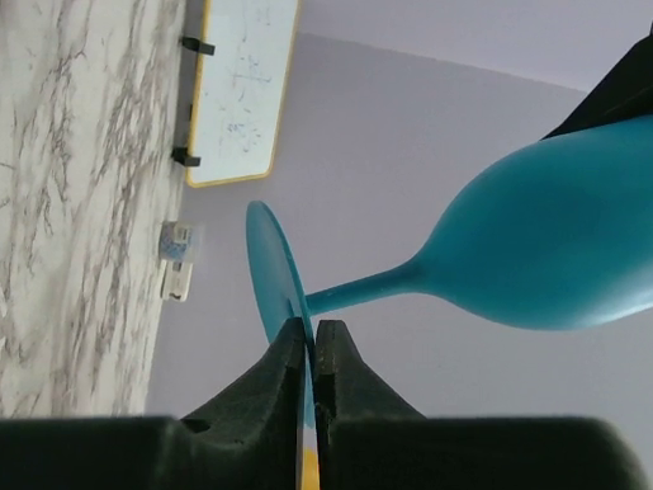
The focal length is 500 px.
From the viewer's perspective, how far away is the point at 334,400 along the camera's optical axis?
84mm

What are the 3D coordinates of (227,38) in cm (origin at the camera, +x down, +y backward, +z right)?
(-27.5, -67.8, -13.2)

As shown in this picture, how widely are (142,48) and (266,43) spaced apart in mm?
329

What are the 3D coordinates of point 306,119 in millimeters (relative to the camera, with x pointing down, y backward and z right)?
(-222, -900, -36)

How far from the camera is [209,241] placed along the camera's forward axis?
0.849m

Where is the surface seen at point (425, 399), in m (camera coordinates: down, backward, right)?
(0.274, -0.873, 0.176)

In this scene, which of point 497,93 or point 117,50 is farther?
point 497,93

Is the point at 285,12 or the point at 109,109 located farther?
the point at 285,12

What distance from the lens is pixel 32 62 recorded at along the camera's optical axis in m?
0.259

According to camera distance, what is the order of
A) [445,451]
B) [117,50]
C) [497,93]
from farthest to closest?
1. [497,93]
2. [117,50]
3. [445,451]

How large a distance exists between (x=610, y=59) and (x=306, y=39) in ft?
1.756

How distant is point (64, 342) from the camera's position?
14.28 inches

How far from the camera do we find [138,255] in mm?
576

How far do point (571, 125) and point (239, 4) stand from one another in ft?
1.893

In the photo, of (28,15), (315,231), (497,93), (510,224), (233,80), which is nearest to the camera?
(510,224)

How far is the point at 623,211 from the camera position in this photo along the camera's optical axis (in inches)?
6.25

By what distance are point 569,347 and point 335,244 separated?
472 millimetres

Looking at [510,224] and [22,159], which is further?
[22,159]

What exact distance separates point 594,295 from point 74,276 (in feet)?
1.120

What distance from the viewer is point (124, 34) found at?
40.5cm

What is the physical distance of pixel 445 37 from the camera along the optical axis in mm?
863

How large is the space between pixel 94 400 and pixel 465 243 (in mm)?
428

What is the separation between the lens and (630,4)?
2.349ft
